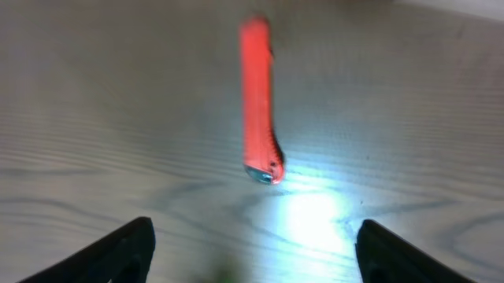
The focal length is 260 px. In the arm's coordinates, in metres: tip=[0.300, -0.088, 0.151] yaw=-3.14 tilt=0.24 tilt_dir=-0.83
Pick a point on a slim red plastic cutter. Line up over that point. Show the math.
Slim red plastic cutter: pixel (263, 157)
Going straight down, the gripper lands at: (280, 132)
Offset right in the picture ≈ -0.014 m
Offset up in the picture ≈ -0.022 m
Picture right, in the arm's axes = (cos(yaw), sin(yaw)) = (cos(-3.14), sin(-3.14)) = (-1.000, -0.002)
Picture up, in the arm's axes = (-sin(yaw), cos(yaw)) = (0.002, -1.000)
Move = offset right · picture right + offset up · picture up = -0.014 · (-1.000, -0.002) + (-0.022) · (0.002, -1.000) = (0.014, 0.022) m
Target = tip + move = (0.300, -0.088) + (0.014, 0.022) = (0.314, -0.066) m
Length of the move = √(0.014² + 0.022²) = 0.026 m
Lined up already (within 0.02 m)? 0.026 ≥ 0.02, so no
